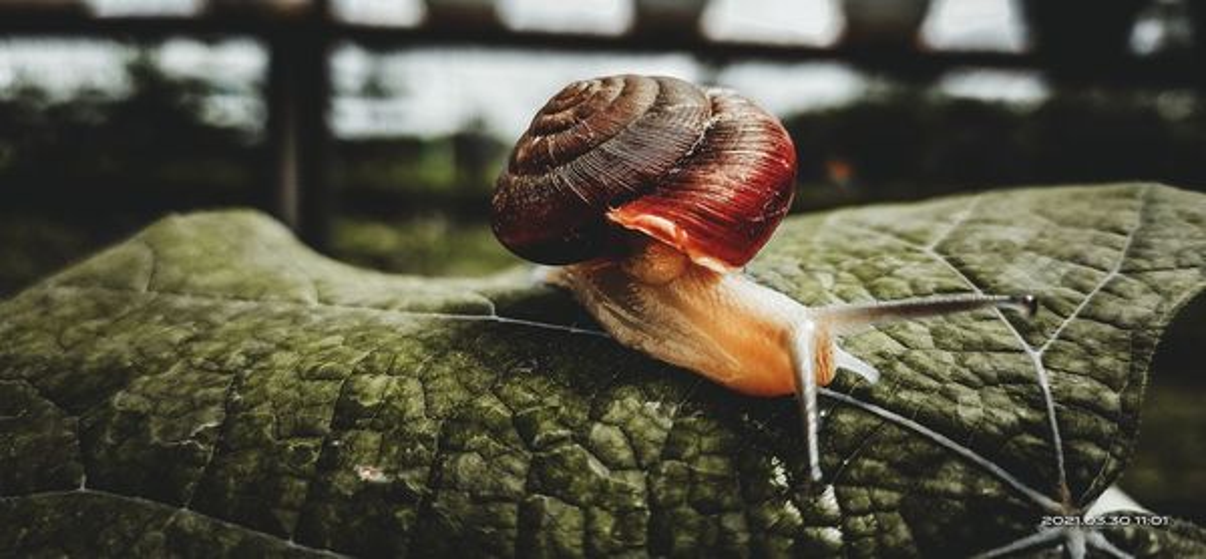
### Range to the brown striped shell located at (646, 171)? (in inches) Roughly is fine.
~2 in.

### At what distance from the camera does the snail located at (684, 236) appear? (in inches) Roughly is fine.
~2 in.

